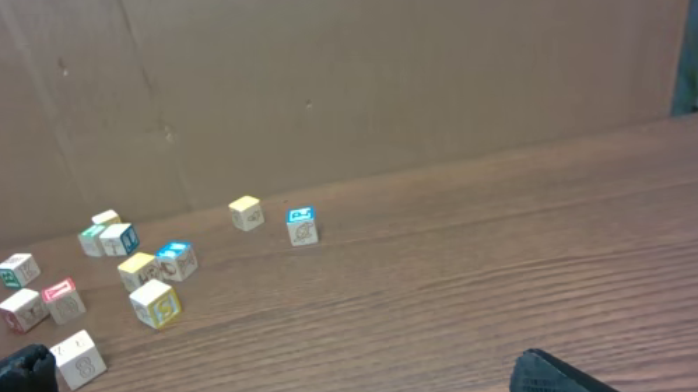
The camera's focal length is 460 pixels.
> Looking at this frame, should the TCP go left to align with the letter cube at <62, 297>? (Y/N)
Y
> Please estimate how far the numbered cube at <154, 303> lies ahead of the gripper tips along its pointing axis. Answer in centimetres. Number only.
26.1
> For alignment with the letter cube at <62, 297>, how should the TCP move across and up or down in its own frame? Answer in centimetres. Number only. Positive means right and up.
(-23.5, -20.1)
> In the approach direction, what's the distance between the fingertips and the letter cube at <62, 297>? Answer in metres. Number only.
0.298
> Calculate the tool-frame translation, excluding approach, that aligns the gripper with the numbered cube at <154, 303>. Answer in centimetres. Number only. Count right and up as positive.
(-12.8, -17.9)
